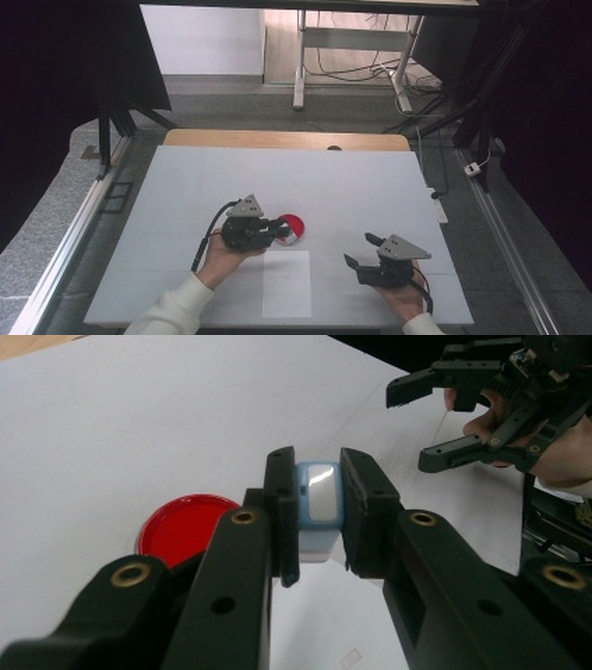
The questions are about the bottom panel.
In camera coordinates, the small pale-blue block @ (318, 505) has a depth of 103 millimetres.
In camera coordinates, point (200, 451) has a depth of 263 millimetres.
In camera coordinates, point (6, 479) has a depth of 209 millimetres.
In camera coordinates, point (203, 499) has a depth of 216 millimetres.
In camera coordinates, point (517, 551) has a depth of 269 millimetres.
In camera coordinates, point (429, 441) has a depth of 345 millimetres.
